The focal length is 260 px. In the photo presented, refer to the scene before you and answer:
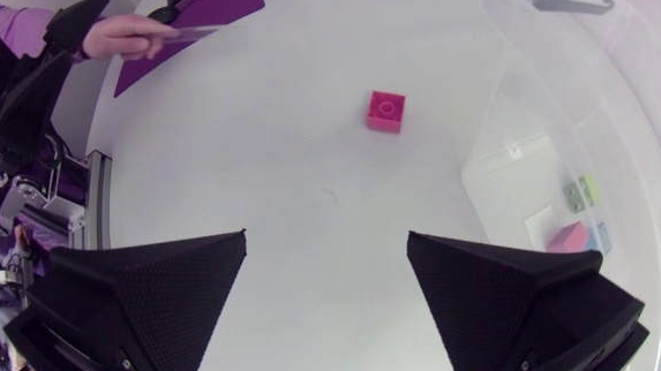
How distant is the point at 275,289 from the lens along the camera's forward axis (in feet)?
0.71

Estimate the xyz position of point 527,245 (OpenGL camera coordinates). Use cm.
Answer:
(17.9, -5.8, -18.5)

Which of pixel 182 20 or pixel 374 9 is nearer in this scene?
pixel 374 9

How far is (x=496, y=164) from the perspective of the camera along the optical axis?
8.46 inches

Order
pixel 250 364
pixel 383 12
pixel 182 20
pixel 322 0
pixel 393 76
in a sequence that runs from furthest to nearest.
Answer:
pixel 182 20, pixel 322 0, pixel 383 12, pixel 393 76, pixel 250 364

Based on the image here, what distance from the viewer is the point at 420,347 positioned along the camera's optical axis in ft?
0.59

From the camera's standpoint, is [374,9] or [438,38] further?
[374,9]

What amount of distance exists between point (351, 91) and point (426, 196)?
0.442 ft

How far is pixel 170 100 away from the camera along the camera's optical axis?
0.32m

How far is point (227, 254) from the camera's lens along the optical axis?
8.8 centimetres

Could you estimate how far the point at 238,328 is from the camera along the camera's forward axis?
0.21 meters

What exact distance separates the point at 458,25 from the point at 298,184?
0.30 meters

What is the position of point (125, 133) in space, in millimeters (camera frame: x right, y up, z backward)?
(-334, 80, -325)

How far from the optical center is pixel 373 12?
12.09 inches

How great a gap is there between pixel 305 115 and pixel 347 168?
76 millimetres

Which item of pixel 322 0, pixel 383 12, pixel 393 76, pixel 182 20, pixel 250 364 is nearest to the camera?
pixel 250 364

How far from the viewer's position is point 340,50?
0.29 meters

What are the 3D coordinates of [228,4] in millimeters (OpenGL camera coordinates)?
(-194, 342, -383)

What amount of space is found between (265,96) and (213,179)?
0.11 metres

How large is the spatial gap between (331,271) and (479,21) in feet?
1.24

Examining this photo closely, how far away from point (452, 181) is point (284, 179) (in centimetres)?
15.7

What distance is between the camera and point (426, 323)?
185 millimetres

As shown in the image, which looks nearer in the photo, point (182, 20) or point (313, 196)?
point (313, 196)
